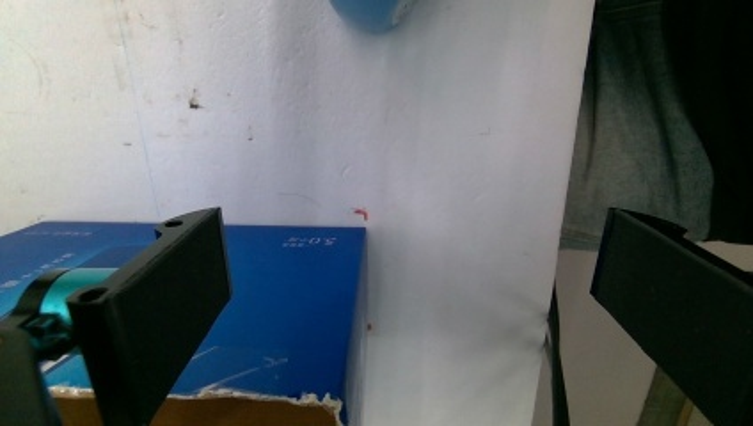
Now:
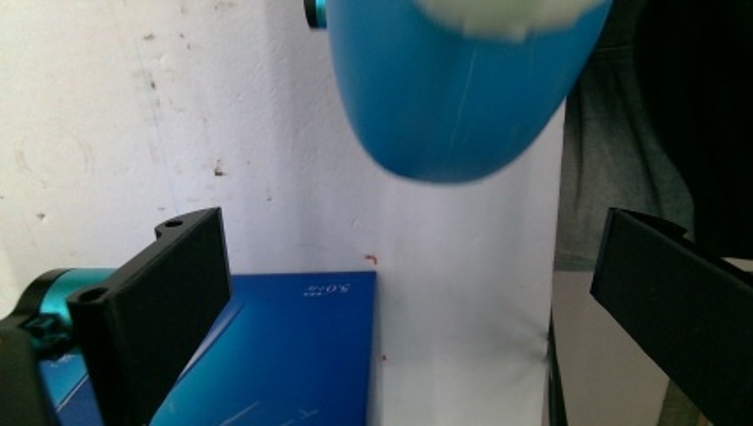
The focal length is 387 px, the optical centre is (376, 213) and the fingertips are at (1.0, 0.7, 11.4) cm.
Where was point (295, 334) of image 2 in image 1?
[270, 282]
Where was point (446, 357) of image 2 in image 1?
[436, 332]
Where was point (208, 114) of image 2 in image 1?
[185, 34]
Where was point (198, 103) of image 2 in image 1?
[173, 21]
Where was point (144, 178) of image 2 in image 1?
[108, 107]
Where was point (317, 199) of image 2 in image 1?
[303, 142]
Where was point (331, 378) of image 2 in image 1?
[307, 328]
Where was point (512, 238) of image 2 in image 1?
[517, 201]
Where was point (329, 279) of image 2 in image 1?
[313, 232]
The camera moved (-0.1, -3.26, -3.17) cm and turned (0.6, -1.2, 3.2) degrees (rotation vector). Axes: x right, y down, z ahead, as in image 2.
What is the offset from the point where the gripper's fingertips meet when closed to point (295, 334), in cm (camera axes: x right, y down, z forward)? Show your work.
Same point in image 1: (270, 282)
Lens distortion: small
With the camera's turn undone = (270, 282) rotated by (-0.6, 1.2, -3.2) degrees = (283, 291)
Parallax in y = 291 - 334 = -43 px
Pixels from centre = 291 - 213 = 78 px
Depth = (focal length * move down - pixels from centre * move ahead) / parallax = (387 * (-3.26) - 78 * (-3.17)) / (-43) = (-1261.62 - (-247.26)) / (-43) = -1014.36 / (-43) = 23.6 cm
Right of the camera = (x - centre x) * depth / focal length = (295 - 376) * 23.6 / 387 = -4.9 cm
Down from the camera = (y - centre y) * depth / focal length = (334 - 213) * 23.6 / 387 = 7.4 cm
Offset = (right, down, depth) - fingertips = (-4.9, 7.4, 23.6) - (1.0, 0.7, 11.4) = (-5.9, 6.7, 12.2) cm
Between the fingers? no
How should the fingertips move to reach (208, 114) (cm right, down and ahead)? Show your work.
Same point in image 1: (185, 34)
Lens distortion: small
With the camera's turn undone = (185, 34) rotated by (-0.6, 1.2, -3.2) degrees = (186, 51)
Parallax in y = 51 - 114 = -63 px
Pixels from centre = 51 - 213 = -162 px
Depth = (focal length * move down - pixels from centre * move ahead) / parallax = (387 * (-3.26) - (-162) * (-3.17)) / (-63) = (-1261.62 - 513.54) / (-63) = -1775.16 / (-63) = 28.2 cm
Right of the camera = (x - centre x) * depth / focal length = (208 - 376) * 28.2 / 387 = -12.2 cm
Down from the camera = (y - centre y) * depth / focal length = (114 - 213) * 28.2 / 387 = -7.2 cm
Offset = (right, down, depth) - fingertips = (-12.2, -7.2, 28.2) - (1.0, 0.7, 11.4) = (-13.2, -7.9, 16.8) cm
Between the fingers? no
